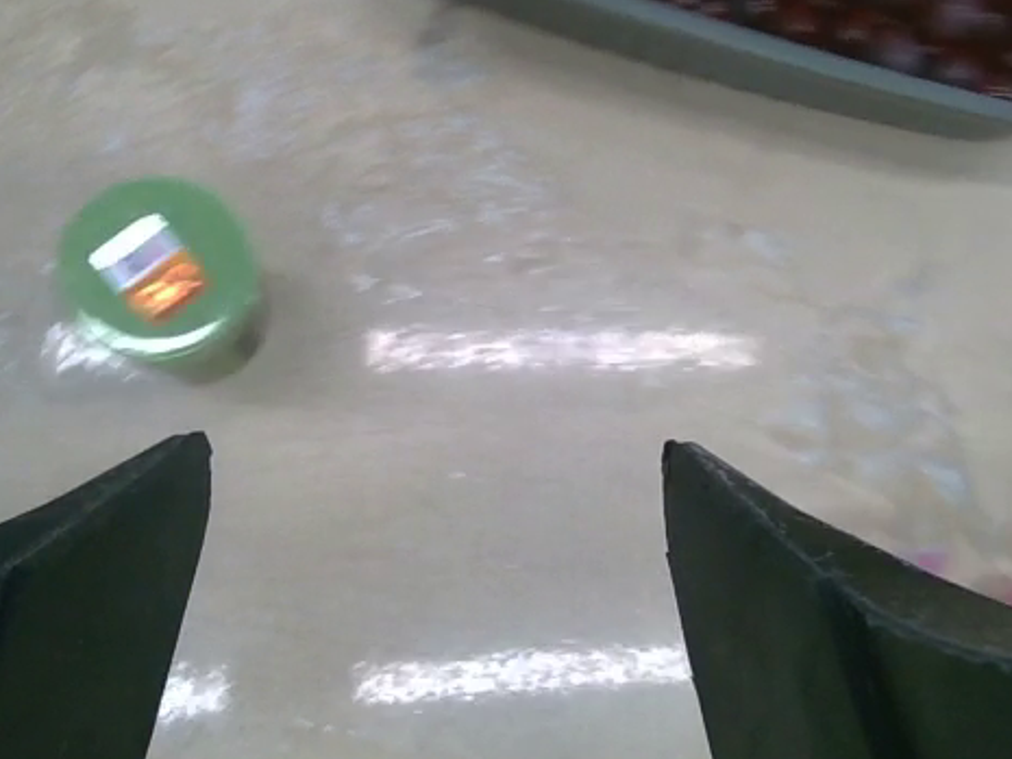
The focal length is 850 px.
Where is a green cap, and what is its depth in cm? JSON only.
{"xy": [157, 266], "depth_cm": 21.8}
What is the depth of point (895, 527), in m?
0.367
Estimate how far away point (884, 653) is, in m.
0.066
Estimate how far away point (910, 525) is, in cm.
36.9
